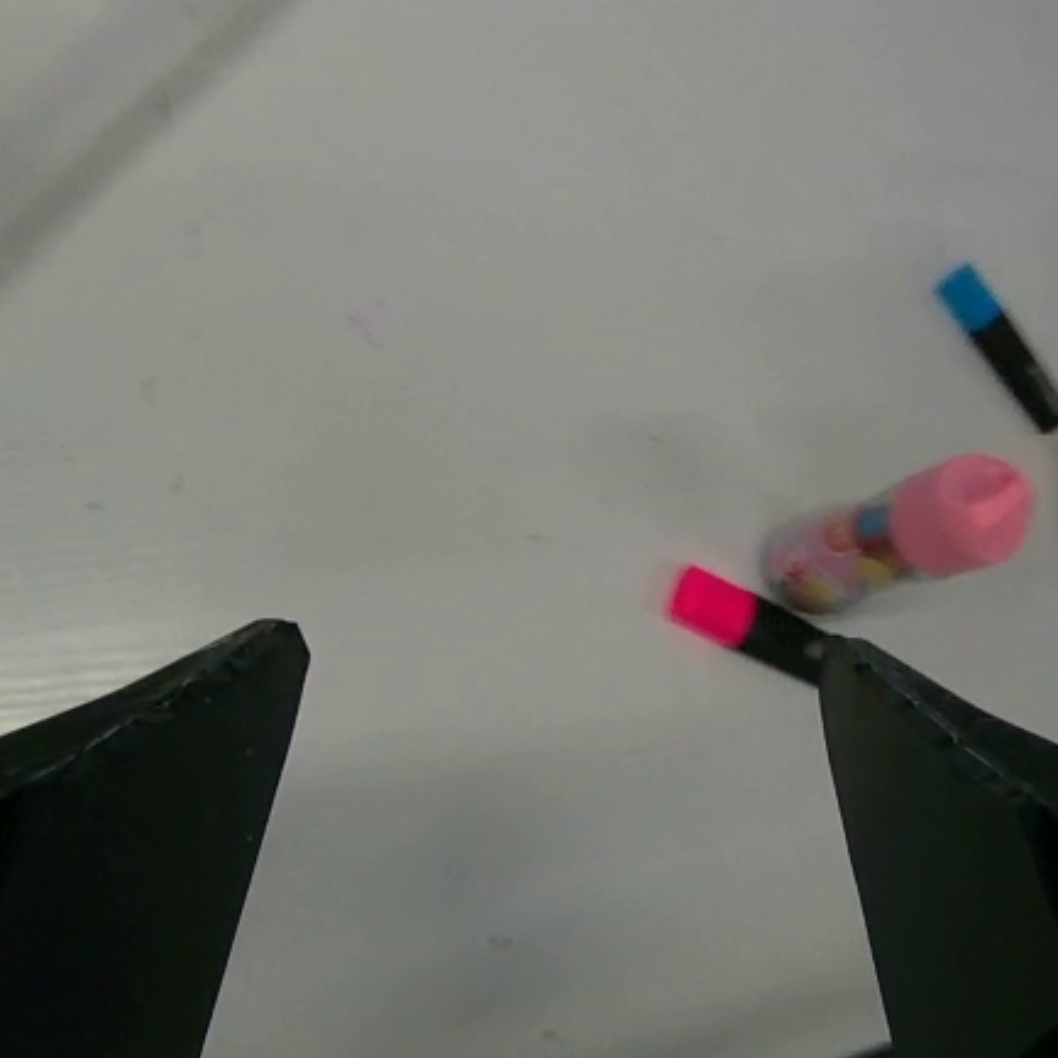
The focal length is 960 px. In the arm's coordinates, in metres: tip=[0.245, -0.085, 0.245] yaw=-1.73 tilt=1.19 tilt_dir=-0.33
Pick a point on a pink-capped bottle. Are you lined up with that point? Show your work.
Pink-capped bottle: at (954, 519)
Where the gripper would land if lowered straight down: (329, 738)
Gap right in the image ≈ 0.188 m
Gap up in the image ≈ 0.074 m
Image right, in the arm's axes = (cos(yaw), sin(yaw)) = (cos(-1.73), sin(-1.73)) = (-0.159, -0.987)
Image up, in the arm's axes = (-sin(yaw), cos(yaw)) = (0.987, -0.159)
Move = gap right × image right + gap up × image up = 0.188 × (-0.159, -0.987) + 0.074 × (0.987, -0.159) = (0.043, -0.197) m
Goal = tip + move = (0.245, -0.085) + (0.043, -0.197) = (0.288, -0.282) m
Length of the move = √(0.043² + (-0.197)²) = 0.202 m
Lined up (within 0.02 m)? 0.202 ≥ 0.02, so no
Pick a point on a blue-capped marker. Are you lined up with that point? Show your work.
Blue-capped marker: at (966, 294)
Where the gripper would land if lowered straight down: (329, 738)
Gap right in the image ≈ 0.312 m
Gap up in the image ≈ 0.245 m
Image right, in the arm's axes = (cos(yaw), sin(yaw)) = (cos(-1.73), sin(-1.73)) = (-0.159, -0.987)
Image up, in the arm's axes = (-sin(yaw), cos(yaw)) = (0.987, -0.159)
Move = gap right × image right + gap up × image up = 0.312 × (-0.159, -0.987) + 0.245 × (0.987, -0.159) = (0.192, -0.347) m
Goal = tip + move = (0.245, -0.085) + (0.192, -0.347) = (0.437, -0.432) m
Length of the move = √(0.192² + (-0.347)²) = 0.397 m
Lined up (within 0.02 m)? 0.397 ≥ 0.02, so no
